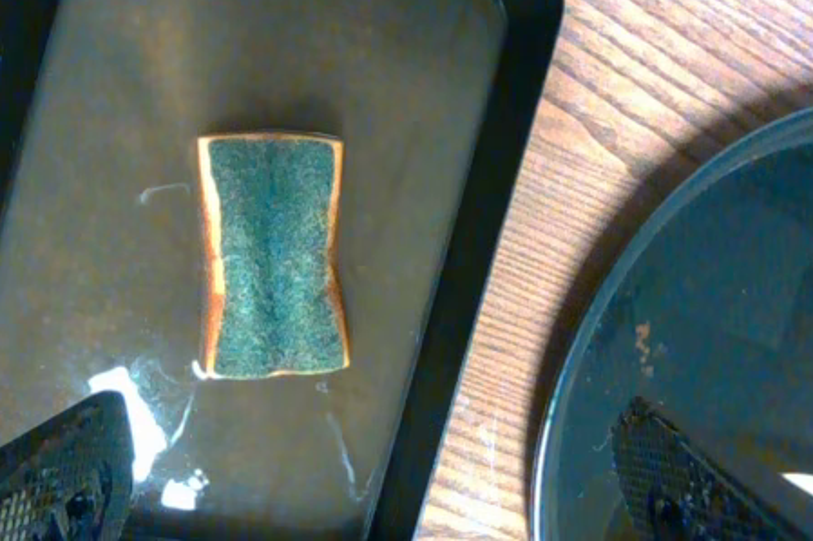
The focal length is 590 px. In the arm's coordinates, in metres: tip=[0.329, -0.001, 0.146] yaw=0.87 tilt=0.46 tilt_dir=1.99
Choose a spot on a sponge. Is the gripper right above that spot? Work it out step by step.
Sponge: at (274, 257)
Spot straight below the gripper: (296, 286)
Error right in the picture ≈ -0.009 m
Error up in the picture ≈ 0.011 m
Picture right, in the arm's axes = (cos(yaw), sin(yaw)) = (cos(0.87), sin(0.87)) = (0.645, 0.764)
Picture up, in the arm's axes = (-sin(yaw), cos(yaw)) = (-0.764, 0.645)
Move = error right × picture right + error up × picture up = -0.009 × (0.645, 0.764) + 0.011 × (-0.764, 0.645) = (-0.014, 0.000) m
Target = tip + move = (0.329, -0.001) + (-0.014, 0.000) = (0.315, -0.001) m
Length of the move = √((-0.014)² + 0.000²) = 0.014 m
Lined up (within 0.02 m)? 0.014 < 0.02, so yes
